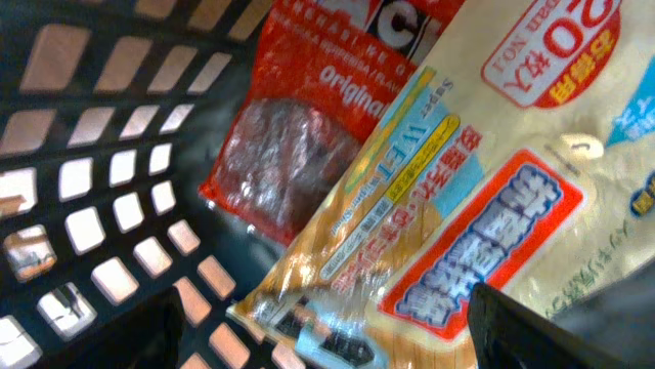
Input: What's the difference between how far pixel (230, 74) is and how far pixel (444, 236) is from the camera?
A) 0.03 metres B) 0.08 metres C) 0.05 metres D) 0.02 metres
Output: C
Input: What distance separates pixel (501, 172) from the camera?
A) 0.05 metres B) 0.11 metres C) 0.24 metres
Output: B
Input: In three-dimensional space, how far apart are pixel (230, 74) and pixel (570, 120)?
A) 0.07 metres B) 0.04 metres C) 0.29 metres D) 0.15 metres
Output: D
Input: Need the camera-distance difference: pixel (299, 188) minus pixel (528, 63).
A) 0.06 metres B) 0.08 metres C) 0.04 metres
Output: A
Input: Is the gap between the camera and pixel (512, 157) smaller than 0.06 metres?
A) Yes B) No
Output: B
